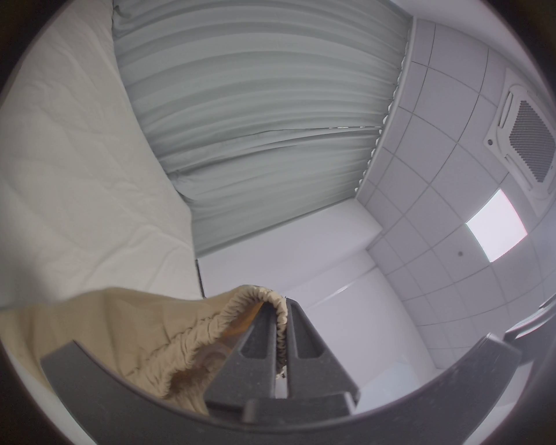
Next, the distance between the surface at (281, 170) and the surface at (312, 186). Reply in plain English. About 0.57 metres apart.
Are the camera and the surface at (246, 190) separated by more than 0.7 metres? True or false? true
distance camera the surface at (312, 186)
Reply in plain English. I'd say 1.87 metres.
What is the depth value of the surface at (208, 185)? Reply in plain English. It's roughly 1.26 metres from the lens.
